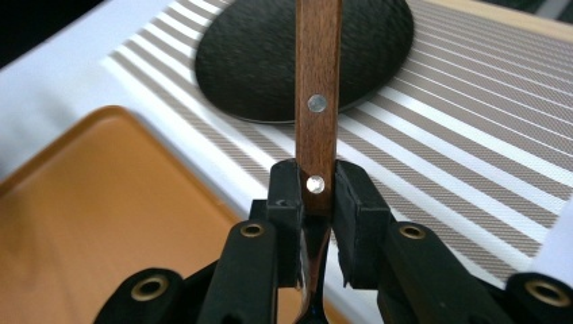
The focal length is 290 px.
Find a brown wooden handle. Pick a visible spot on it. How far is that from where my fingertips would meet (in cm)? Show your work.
Where the fingertips would meet: at (309, 184), depth ~ 11.2 cm
Brown wooden handle: at (320, 124), depth ~ 8.5 cm
Forward = object depth - fingertip depth = 8.5 - 11.2 = -2.7 cm
Right of the fingertips ~ 0.1 cm
Down from the fingertips ~ -1.9 cm
Straight-line distance = sqrt(forward**2 + right**2 + down**2) = sqrt((-2.7)**2 + 0.1**2 + (-1.9)**2) = 3.3 cm
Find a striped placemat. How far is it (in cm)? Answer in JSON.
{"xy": [458, 138], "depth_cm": 21.7}
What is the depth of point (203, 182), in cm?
22.5
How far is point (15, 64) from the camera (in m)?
0.397
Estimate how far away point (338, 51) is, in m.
0.084
